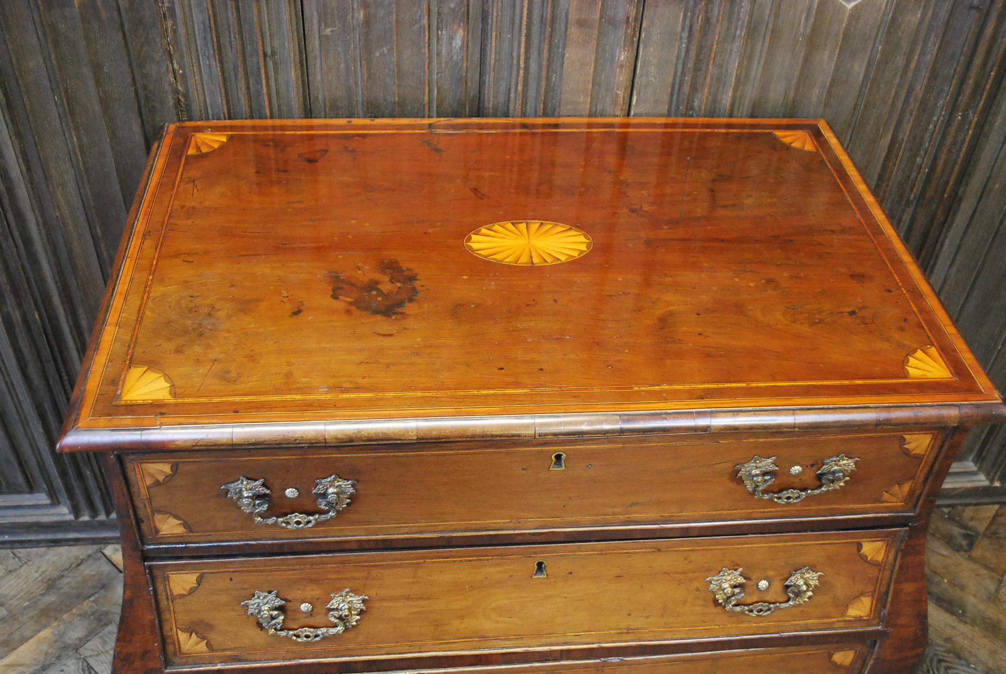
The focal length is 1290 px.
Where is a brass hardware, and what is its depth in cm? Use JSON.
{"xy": [261, 495], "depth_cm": 133.2}
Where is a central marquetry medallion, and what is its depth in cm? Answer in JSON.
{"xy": [528, 243], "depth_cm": 148.1}
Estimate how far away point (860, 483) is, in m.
1.405
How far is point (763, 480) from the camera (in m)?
1.378
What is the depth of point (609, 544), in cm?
142.6
